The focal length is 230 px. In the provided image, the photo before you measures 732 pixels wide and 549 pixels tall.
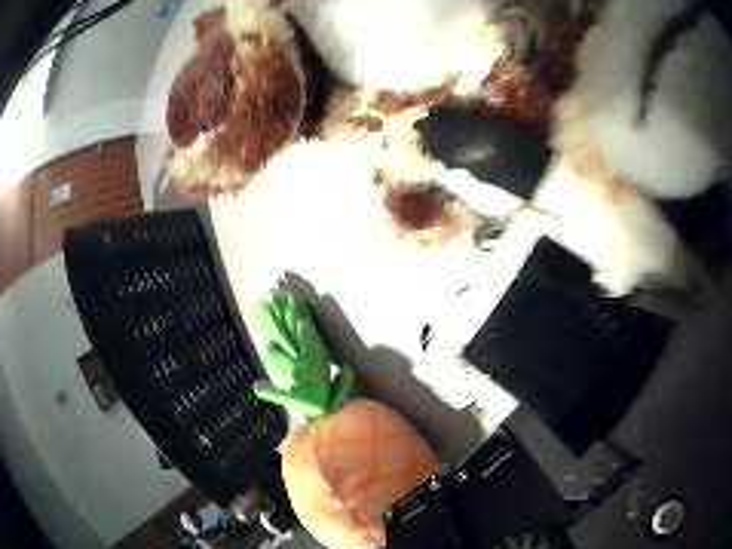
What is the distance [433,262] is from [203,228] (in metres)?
0.225

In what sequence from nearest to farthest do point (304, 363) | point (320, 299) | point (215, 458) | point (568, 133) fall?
1. point (568, 133)
2. point (304, 363)
3. point (320, 299)
4. point (215, 458)

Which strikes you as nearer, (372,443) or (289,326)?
(372,443)

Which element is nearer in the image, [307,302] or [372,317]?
[372,317]

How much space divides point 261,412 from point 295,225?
0.235m

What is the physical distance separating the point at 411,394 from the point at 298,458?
0.070 meters

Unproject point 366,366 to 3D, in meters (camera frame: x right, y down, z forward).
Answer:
(-0.001, 0.055, 0.132)

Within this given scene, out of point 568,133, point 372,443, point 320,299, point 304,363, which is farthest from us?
point 320,299

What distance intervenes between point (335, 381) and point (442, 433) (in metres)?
0.073

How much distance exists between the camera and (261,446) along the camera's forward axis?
0.225 m

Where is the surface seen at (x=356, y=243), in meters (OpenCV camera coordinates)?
(-0.004, -0.014, 0.106)

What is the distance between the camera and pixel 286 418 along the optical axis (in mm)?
251

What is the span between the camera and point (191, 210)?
7.94 inches

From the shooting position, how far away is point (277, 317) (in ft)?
0.408

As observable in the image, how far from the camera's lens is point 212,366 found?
19.8cm

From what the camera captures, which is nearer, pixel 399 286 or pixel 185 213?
pixel 399 286

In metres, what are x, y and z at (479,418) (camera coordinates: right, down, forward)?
(0.059, 0.076, 0.099)

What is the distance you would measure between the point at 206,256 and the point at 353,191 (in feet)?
0.614

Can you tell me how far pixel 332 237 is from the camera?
4.45 inches

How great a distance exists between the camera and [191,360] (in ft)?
0.590

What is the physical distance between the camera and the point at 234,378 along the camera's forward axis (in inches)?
8.51

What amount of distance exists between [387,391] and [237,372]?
18.1cm

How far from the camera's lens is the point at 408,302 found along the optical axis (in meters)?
0.100
